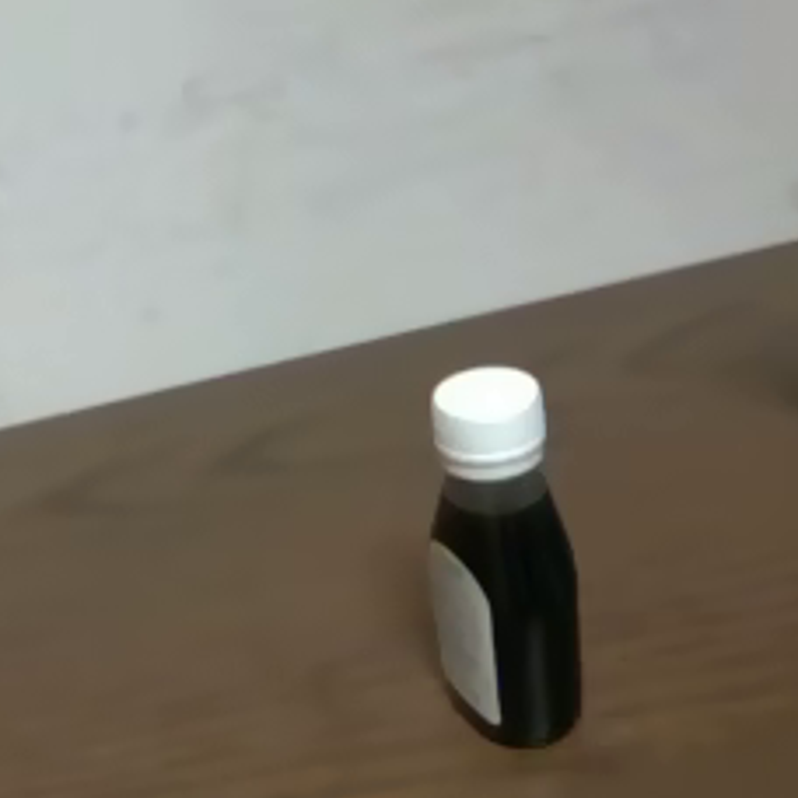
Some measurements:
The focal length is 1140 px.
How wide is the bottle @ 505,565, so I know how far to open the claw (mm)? About 40 millimeters.
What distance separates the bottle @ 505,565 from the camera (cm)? About 31.3 centimeters.
